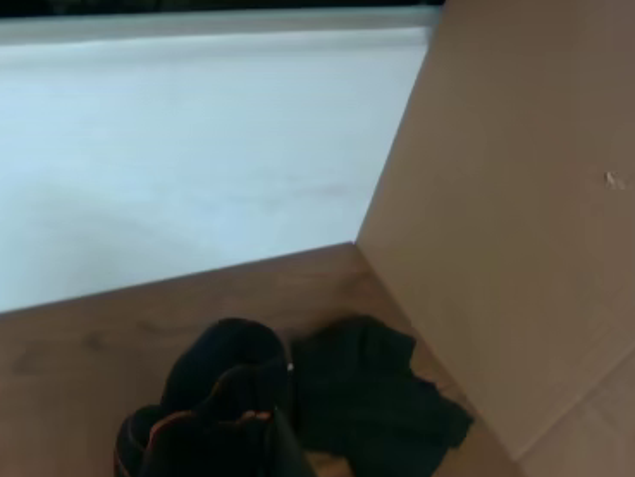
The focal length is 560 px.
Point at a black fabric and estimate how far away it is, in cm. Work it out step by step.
Location: (377, 417)
Edge pixels: (293, 354), (448, 447)
Size in the image = √((448 − 293)² + (447 − 354)²) = 181 px
Real size ≈ 21.0 cm
Depth = focal length × real size ÷ size in the image = 560 × 21.0 ÷ 181 = 65.0 cm
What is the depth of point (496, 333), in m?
0.696
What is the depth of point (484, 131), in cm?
65.9
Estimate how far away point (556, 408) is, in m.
0.633
